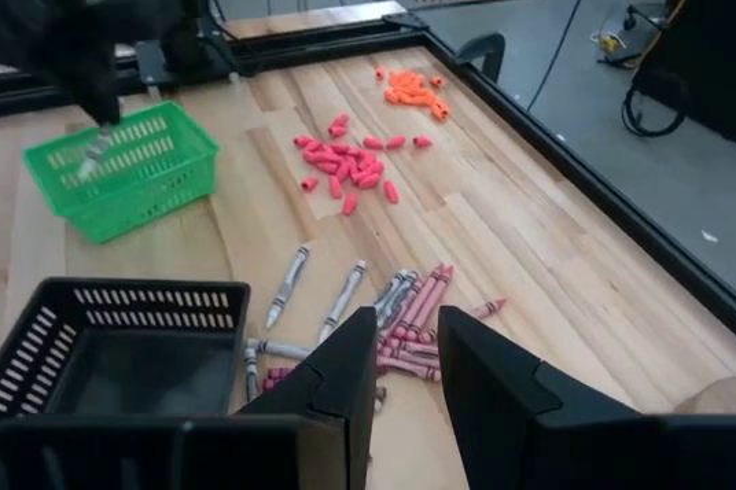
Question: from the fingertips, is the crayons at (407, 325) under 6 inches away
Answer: No

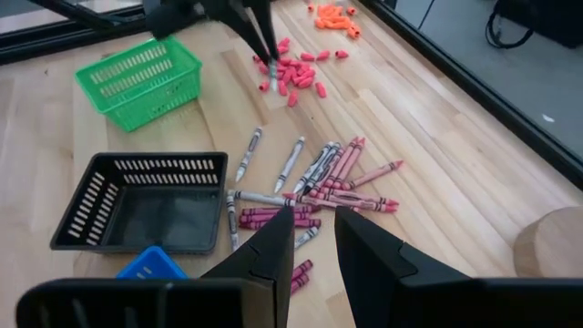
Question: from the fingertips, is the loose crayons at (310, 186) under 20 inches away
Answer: Yes

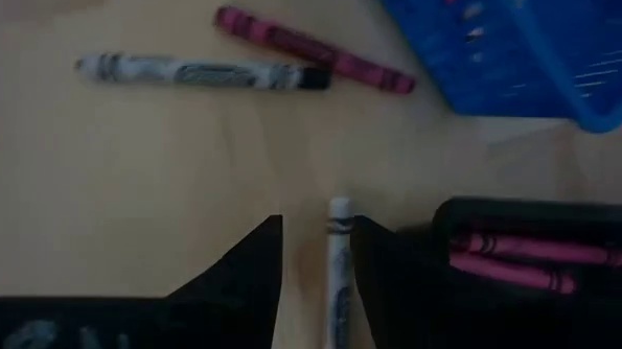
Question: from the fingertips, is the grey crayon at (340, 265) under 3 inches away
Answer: Yes

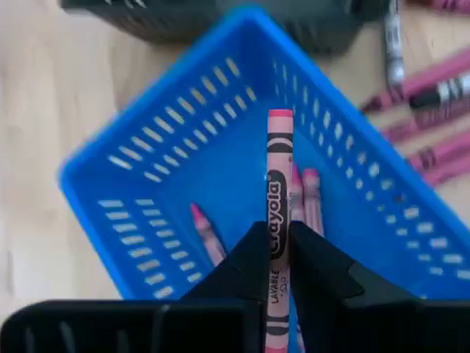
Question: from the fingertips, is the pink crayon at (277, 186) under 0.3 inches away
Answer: No

